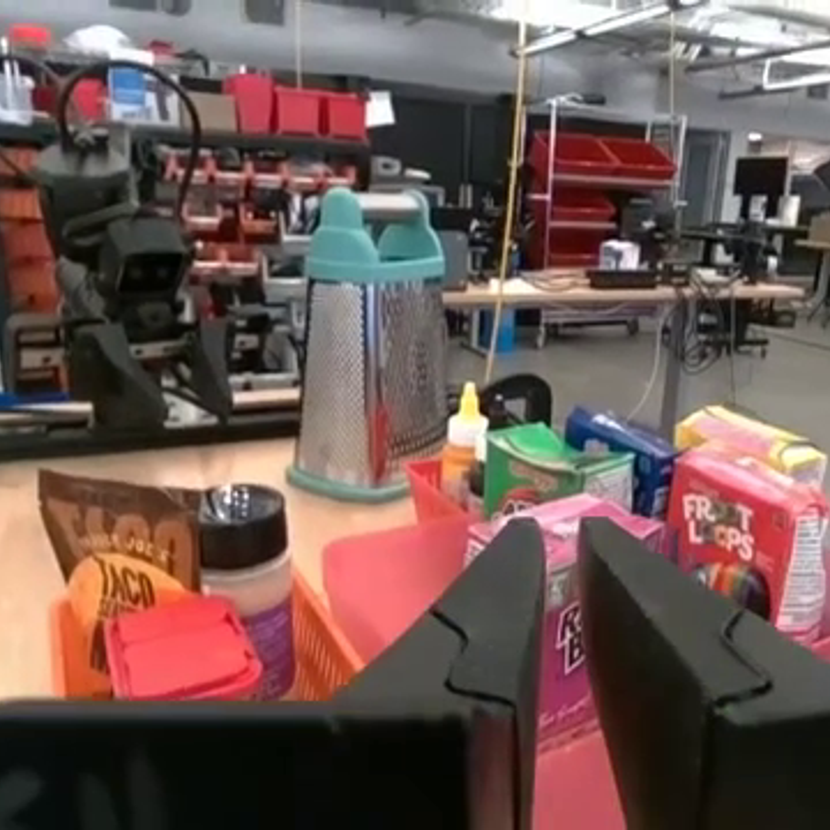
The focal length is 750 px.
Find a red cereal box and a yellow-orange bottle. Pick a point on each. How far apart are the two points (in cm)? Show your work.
Red cereal box: at (748, 517), depth ≈ 34.1 cm
Yellow-orange bottle: at (466, 423), depth ≈ 50.1 cm
Gap in the image plane ≈ 13.9 cm
Depth gap = 50.1 − 34.1 = 16.0 cm
Straight-line distance = √(gap in the image plane² + depth gap²) = √(13.9² + 16.0²) = 21.2 cm
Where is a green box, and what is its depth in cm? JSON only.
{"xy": [538, 471], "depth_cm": 38.7}
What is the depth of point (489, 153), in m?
4.733
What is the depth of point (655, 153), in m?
5.060
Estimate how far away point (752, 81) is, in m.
5.637
